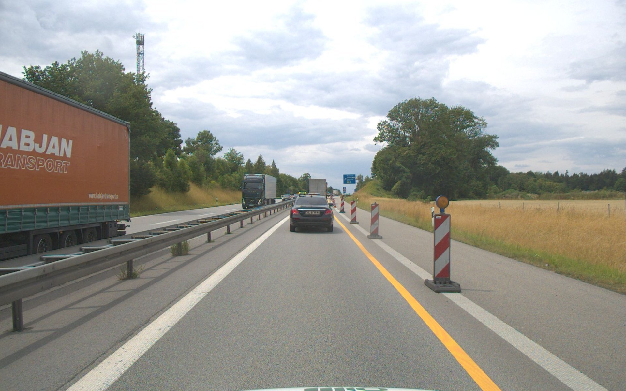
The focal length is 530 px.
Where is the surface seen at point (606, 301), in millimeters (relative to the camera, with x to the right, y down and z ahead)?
(4201, 1514, 7678)

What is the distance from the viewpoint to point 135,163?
18.2m

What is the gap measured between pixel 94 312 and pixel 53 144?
6878 mm

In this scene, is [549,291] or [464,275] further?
[464,275]

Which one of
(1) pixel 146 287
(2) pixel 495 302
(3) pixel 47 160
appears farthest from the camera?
(3) pixel 47 160

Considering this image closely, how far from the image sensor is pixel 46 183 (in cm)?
1229

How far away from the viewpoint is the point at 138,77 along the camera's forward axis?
1884 inches

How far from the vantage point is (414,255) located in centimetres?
1356

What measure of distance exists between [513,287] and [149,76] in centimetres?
4569

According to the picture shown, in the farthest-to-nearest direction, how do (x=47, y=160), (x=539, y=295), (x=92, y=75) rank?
(x=92, y=75) > (x=47, y=160) > (x=539, y=295)

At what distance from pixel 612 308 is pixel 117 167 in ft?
46.8

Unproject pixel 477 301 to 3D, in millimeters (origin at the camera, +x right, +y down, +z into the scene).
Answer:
(2322, 1520, 7655)

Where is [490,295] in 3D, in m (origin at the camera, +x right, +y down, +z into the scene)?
(2.66, 1.52, 8.14)

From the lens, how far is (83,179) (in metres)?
14.3

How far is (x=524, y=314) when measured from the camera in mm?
6849

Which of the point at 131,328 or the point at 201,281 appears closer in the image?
the point at 131,328

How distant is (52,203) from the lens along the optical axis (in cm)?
1250

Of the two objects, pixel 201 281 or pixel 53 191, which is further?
pixel 53 191

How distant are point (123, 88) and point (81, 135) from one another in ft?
114

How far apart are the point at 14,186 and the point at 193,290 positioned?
535 centimetres

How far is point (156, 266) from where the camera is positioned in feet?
40.8

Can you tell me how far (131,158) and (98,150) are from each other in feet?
8.69

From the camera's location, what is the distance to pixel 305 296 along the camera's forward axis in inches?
317
